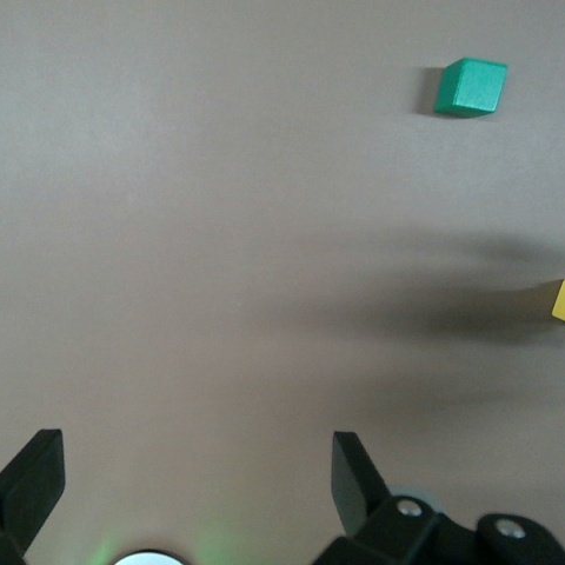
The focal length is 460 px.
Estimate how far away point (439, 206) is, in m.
0.56
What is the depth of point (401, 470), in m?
0.65
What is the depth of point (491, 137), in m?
0.54
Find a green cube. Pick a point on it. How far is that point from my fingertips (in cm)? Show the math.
Where the fingertips would meet: pixel (198, 460), depth ~ 16.4 cm
Green cube: pixel (471, 87), depth ~ 48.9 cm
Forward = object depth - fingertip depth = 48.9 - 16.4 = 32.5 cm
Right of the fingertips ~ 27.4 cm
Down from the fingertips ~ -27.8 cm
Distance = sqrt(forward**2 + right**2 + down**2) = sqrt(32.5**2 + 27.4**2 + (-27.8)**2) = 50.8 cm
